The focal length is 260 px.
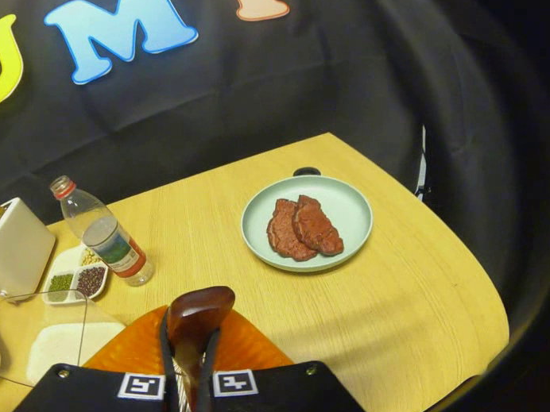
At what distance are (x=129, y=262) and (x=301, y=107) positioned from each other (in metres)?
0.62

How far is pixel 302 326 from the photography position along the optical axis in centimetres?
28.6

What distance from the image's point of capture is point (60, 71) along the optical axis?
384mm

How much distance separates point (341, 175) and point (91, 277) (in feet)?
1.71

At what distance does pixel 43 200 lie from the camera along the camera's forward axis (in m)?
0.53

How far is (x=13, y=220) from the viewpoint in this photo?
318mm

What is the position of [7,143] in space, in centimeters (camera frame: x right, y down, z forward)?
(-70.7, -20.2, 39.3)

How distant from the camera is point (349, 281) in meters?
0.33

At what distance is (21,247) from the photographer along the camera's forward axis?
1.078 feet

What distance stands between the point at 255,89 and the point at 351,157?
0.31 meters

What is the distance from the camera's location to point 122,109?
509 mm

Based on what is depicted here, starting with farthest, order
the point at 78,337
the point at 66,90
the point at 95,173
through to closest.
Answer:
1. the point at 95,173
2. the point at 66,90
3. the point at 78,337

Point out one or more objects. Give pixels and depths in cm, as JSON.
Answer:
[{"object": "rice tray", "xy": [64, 344], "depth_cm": 24.5}, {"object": "wooden spoon", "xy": [195, 316], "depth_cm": 9.6}]

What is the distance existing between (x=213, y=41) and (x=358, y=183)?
0.50m

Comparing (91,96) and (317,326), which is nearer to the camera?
(317,326)

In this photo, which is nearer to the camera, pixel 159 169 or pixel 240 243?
pixel 240 243

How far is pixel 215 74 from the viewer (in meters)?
0.55

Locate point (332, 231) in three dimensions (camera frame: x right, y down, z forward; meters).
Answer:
(0.089, 0.042, 0.382)
